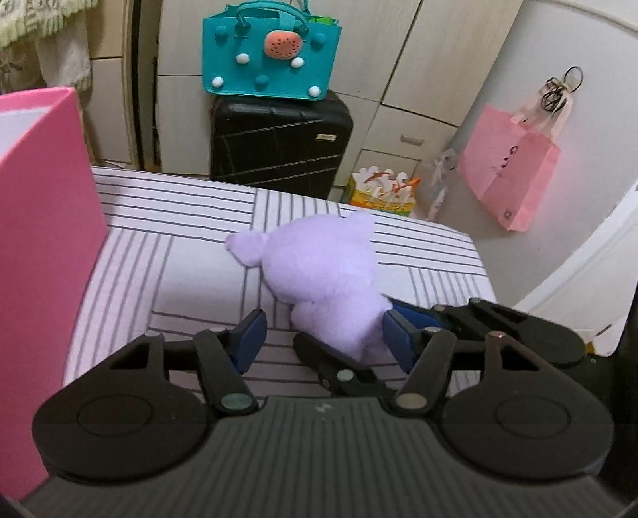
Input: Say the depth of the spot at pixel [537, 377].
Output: ~2.1 inches
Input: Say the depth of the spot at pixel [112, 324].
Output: ~5.4 inches
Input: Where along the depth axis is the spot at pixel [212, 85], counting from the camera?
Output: ~22.2 inches
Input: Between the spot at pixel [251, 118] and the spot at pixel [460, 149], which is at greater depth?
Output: the spot at pixel [460, 149]
